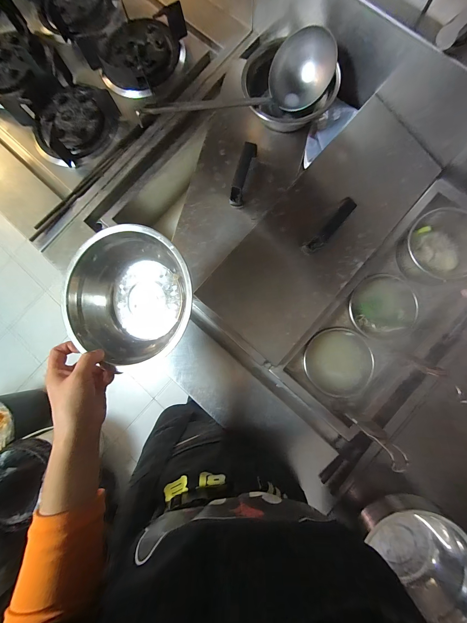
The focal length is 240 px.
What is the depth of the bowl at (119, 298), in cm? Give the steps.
Endpoints: (118, 225), (118, 373)
True size ≈ 21.7 cm
Size in pixels = 373 − 225 = 148 px
Distance from the camera = focal length × true size ÷ size in pixels = 240 × 21.7 ÷ 148 = 35.2 cm
